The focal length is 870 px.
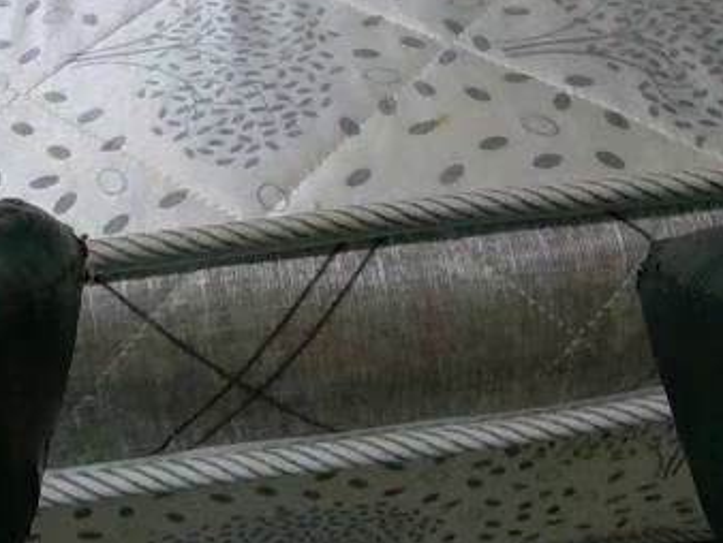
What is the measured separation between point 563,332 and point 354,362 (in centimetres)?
5.9

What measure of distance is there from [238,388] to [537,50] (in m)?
0.14

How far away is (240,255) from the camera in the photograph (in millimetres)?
236

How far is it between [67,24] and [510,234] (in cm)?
17.1

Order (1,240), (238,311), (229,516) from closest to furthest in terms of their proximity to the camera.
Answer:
(1,240)
(238,311)
(229,516)

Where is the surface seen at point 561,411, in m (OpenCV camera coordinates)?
(0.058, 0.041, 0.265)

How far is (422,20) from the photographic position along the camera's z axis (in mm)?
295

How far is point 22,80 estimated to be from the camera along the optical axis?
27.7 centimetres

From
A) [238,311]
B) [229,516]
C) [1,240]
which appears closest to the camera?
[1,240]

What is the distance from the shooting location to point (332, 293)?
0.24 m

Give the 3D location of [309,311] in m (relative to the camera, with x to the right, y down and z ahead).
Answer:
(-0.015, 0.011, 0.239)

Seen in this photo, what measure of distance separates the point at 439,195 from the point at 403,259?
0.02 metres

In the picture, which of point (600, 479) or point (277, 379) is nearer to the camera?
point (277, 379)

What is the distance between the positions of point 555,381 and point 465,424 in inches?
1.13

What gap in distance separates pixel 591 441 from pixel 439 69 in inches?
5.06

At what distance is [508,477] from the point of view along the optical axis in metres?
0.30

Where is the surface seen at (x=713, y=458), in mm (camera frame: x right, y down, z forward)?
(35, 18, 90)

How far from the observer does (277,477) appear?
0.27 meters

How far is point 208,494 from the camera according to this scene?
271mm

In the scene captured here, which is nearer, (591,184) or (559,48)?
(591,184)

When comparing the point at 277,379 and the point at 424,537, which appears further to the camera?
the point at 424,537

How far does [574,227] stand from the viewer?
24.6 cm

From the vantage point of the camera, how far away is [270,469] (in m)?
0.26
